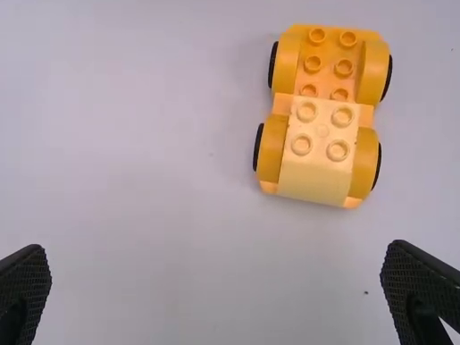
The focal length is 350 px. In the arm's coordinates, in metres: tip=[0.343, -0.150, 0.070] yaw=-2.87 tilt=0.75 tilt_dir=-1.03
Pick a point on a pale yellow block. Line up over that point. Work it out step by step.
Pale yellow block: at (323, 125)
Going straight down, the gripper lands at: (261, 245)
Error right in the picture ≈ 0.035 m
Error up in the picture ≈ 0.055 m
Picture right, in the arm's axes = (cos(yaw), sin(yaw)) = (cos(-2.87), sin(-2.87)) = (-0.963, -0.268)
Picture up, in the arm's axes = (-sin(yaw), cos(yaw)) = (0.268, -0.963)
Move = error right × picture right + error up × picture up = 0.035 × (-0.963, -0.268) + 0.055 × (0.268, -0.963) = (-0.019, -0.062) m
Goal = tip + move = (0.343, -0.150) + (-0.019, -0.062) = (0.324, -0.212) m
Distance to move = √((-0.019)² + (-0.062)²) = 0.065 m
Lined up before moving (within 0.02 m)? 0.065 ≥ 0.02, so no
